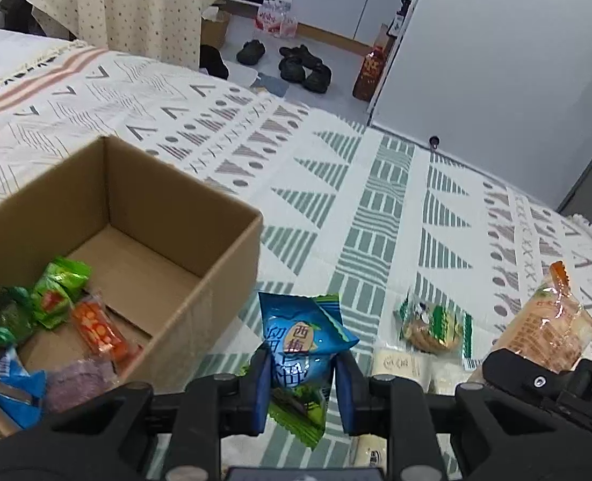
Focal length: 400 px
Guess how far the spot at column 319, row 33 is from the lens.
Approximately 8.0 feet.
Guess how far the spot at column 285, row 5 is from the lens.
Approximately 7.8 feet.
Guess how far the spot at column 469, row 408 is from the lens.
Approximately 0.3 feet.
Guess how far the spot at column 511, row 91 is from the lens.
Approximately 4.2 feet.
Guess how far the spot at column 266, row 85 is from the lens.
Approximately 5.6 feet.
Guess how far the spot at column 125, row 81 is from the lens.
Approximately 1.9 feet.
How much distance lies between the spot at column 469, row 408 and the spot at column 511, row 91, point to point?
Approximately 5.1 feet.
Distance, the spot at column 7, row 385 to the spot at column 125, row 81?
Approximately 1.8 feet.
